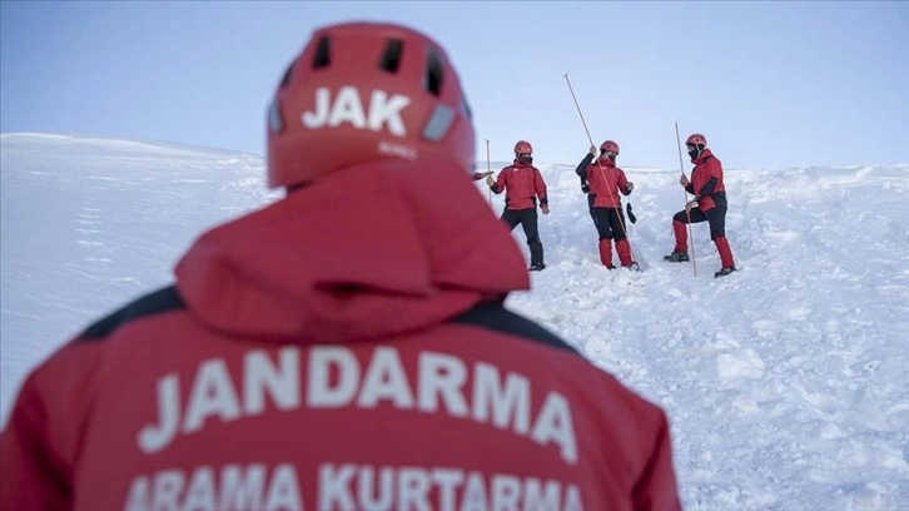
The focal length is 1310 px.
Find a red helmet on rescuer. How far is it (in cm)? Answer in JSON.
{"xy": [366, 103], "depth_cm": 151.1}
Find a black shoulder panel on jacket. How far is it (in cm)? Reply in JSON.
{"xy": [511, 325], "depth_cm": 145.6}
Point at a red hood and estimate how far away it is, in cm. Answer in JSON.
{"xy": [353, 257], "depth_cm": 140.5}
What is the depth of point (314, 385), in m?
1.409
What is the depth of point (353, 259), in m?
1.404
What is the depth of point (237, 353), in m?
1.412
